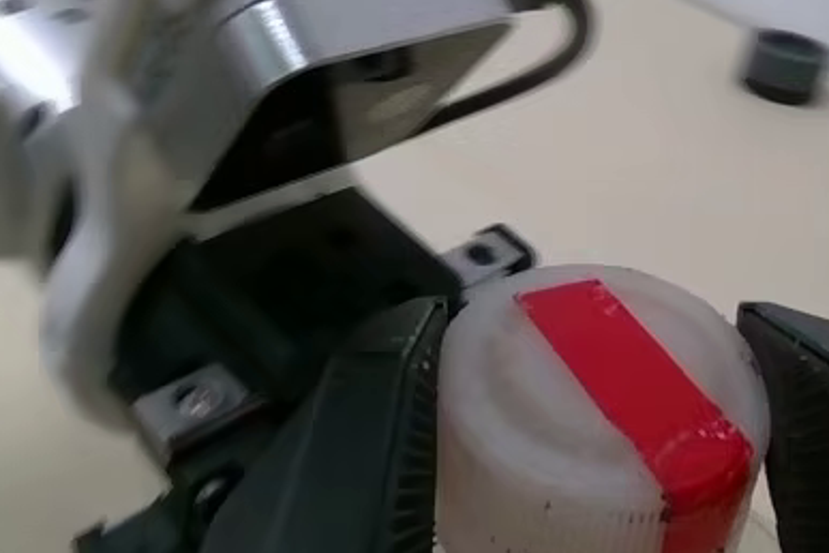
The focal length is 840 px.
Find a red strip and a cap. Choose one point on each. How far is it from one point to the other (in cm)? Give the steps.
Red strip: at (682, 436), depth ≈ 8.4 cm
Cap: at (607, 421), depth ≈ 8.6 cm
Difference across the image ≈ 0.7 cm
Depth difference = 8.6 - 8.4 = 0.2 cm
Distance = √(difference across the image² + depth difference²) = √(0.7² + 0.2²) = 0.7 cm
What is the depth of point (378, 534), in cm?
6.2
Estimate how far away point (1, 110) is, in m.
0.157
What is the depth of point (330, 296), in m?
0.144
